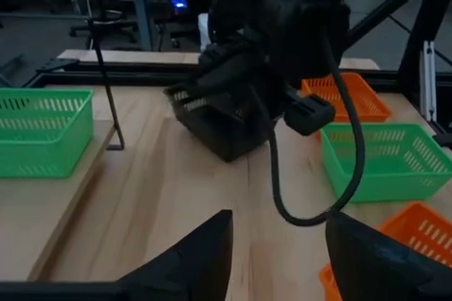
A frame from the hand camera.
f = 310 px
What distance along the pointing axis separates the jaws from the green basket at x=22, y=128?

about 11.5 inches

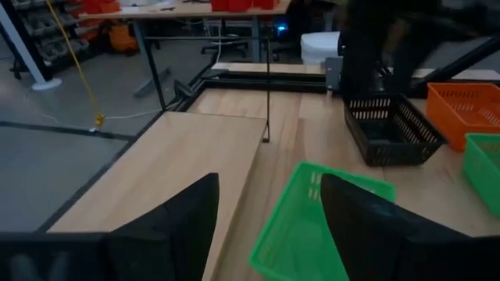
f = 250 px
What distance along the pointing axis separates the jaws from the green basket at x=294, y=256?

about 5.1 inches

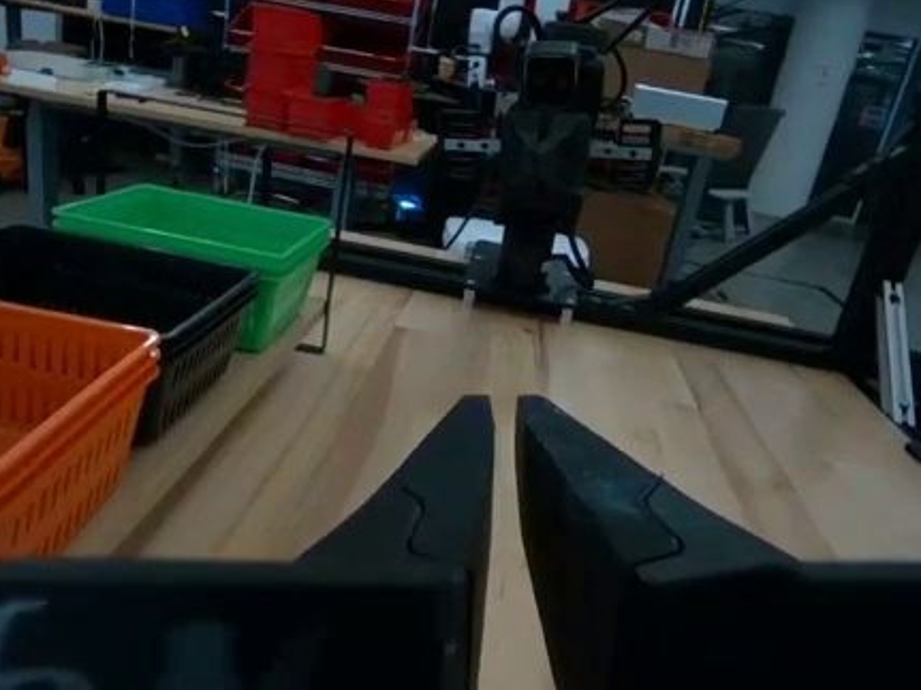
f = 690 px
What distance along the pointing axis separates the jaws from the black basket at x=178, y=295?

about 11.7 inches

